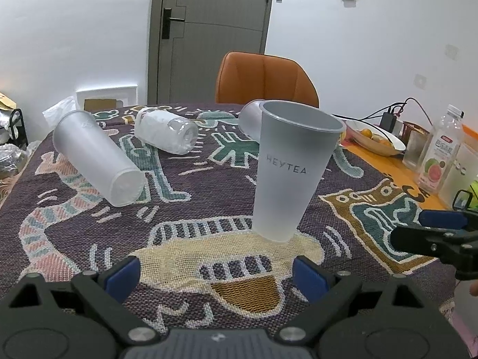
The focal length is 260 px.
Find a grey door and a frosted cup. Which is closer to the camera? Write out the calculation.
Grey door: pixel (209, 32), depth ≈ 154.9 cm
Frosted cup: pixel (293, 170), depth ≈ 22.2 cm
Depths: 22.2 < 154.9
Closer to the camera: frosted cup
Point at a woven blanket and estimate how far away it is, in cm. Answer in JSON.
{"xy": [82, 239], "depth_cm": 25.8}
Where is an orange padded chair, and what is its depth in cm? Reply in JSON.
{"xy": [265, 76], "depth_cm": 96.6}
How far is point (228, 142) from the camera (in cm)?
49.5
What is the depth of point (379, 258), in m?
0.28
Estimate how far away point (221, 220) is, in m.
0.31
